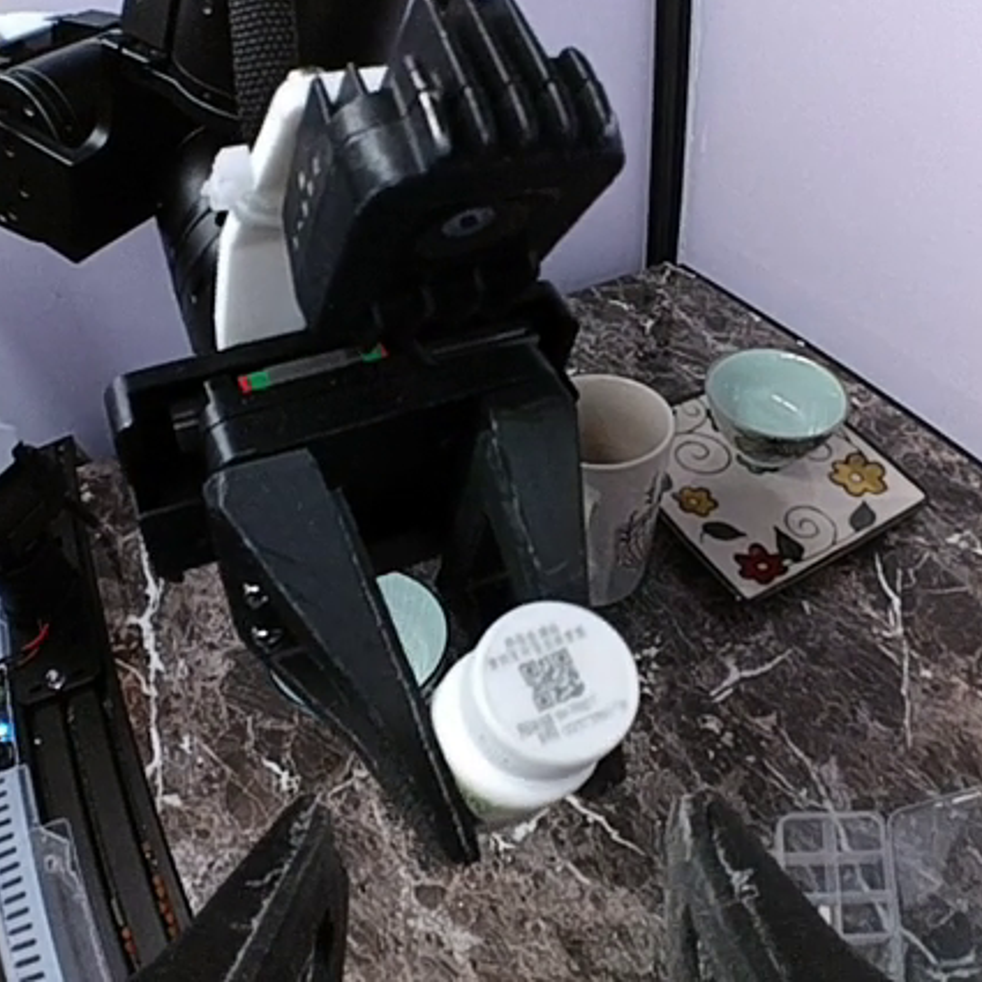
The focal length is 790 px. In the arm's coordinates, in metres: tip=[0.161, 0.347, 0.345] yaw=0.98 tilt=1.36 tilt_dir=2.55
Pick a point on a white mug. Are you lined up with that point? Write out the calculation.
White mug: at (625, 421)
Going straight down, the gripper lands: below the picture
Gap right in the picture ≈ 0.074 m
Gap up in the picture ≈ 0.365 m
Picture right, in the arm's axes = (cos(yaw), sin(yaw)) = (cos(0.98), sin(0.98)) = (0.557, 0.830)
Picture up, in the arm's axes = (-sin(yaw), cos(yaw)) = (-0.830, 0.557)
Move = gap right × picture right + gap up × picture up = 0.074 × (0.557, 0.830) + 0.365 × (-0.830, 0.557) = (-0.262, 0.265) m
Goal = tip + move = (0.161, 0.347) + (-0.262, 0.265) = (-0.101, 0.612) m
Distance to move = √((-0.262)² + 0.265²) = 0.373 m
Lined up (within 0.02 m)? 0.373 ≥ 0.02, so no
